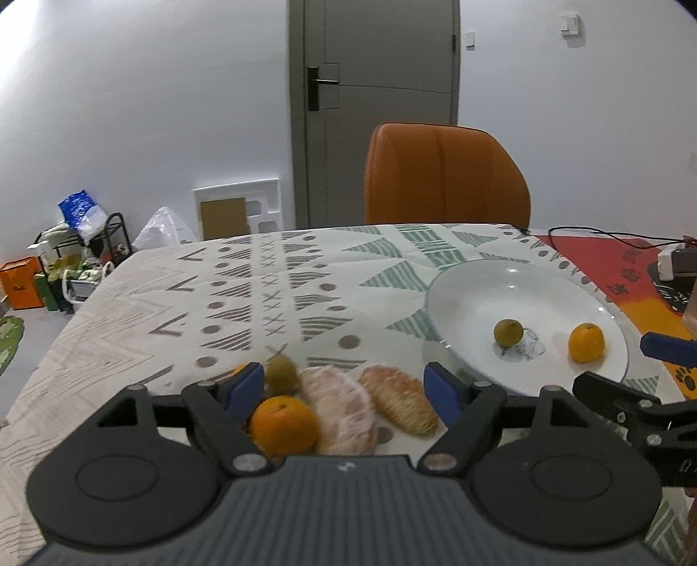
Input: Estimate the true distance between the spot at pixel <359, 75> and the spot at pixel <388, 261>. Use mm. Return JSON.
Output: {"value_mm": 1379}
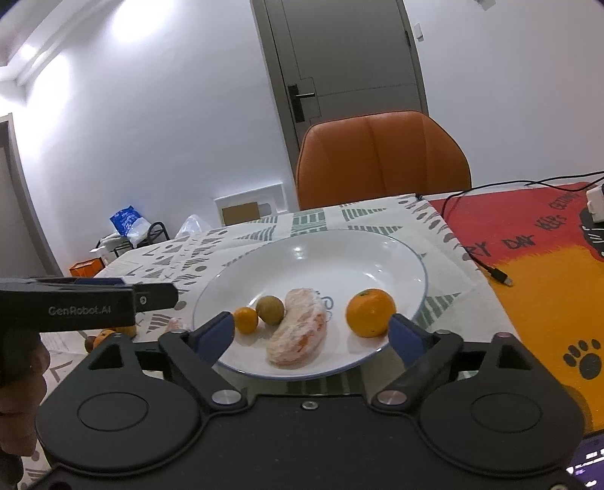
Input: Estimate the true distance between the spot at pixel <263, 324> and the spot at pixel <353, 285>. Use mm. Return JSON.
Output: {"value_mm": 94}
